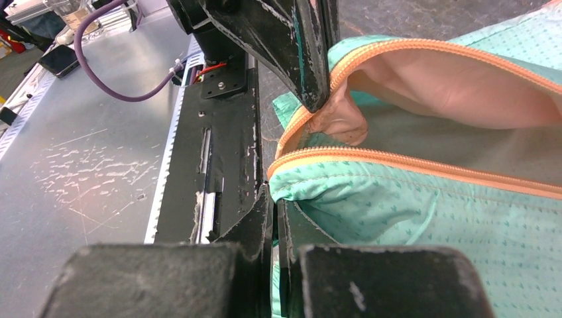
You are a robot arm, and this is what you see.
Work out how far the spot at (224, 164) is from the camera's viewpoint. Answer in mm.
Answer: 337 mm
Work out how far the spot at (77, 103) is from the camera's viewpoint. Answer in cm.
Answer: 53 cm
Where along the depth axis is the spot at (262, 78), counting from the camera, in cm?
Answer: 42 cm
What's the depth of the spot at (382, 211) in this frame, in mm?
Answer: 121 mm
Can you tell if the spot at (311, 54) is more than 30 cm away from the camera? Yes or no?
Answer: No
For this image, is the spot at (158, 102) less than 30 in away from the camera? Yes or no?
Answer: Yes
